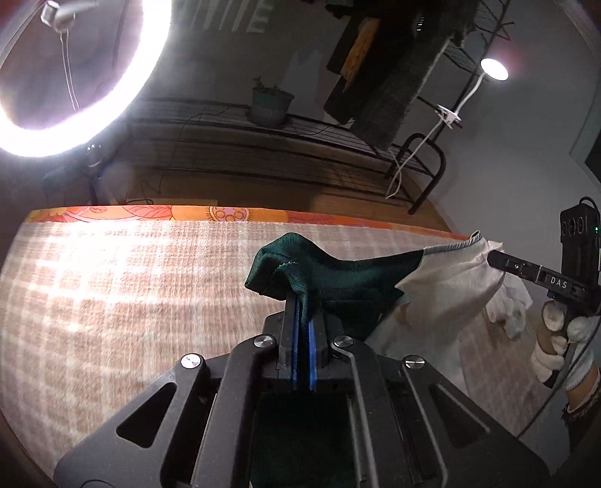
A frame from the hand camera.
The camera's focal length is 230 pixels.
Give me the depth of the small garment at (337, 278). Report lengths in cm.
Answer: ~14.8 centimetres.
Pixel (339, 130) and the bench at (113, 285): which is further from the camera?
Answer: Pixel (339, 130).
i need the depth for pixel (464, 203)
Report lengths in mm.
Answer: ~1182 millimetres.
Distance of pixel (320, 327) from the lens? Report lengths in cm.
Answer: ~8.7 centimetres.
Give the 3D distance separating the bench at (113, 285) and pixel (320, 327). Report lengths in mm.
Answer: ~219 millimetres.
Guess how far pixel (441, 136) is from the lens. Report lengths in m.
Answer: ~1.318 metres.
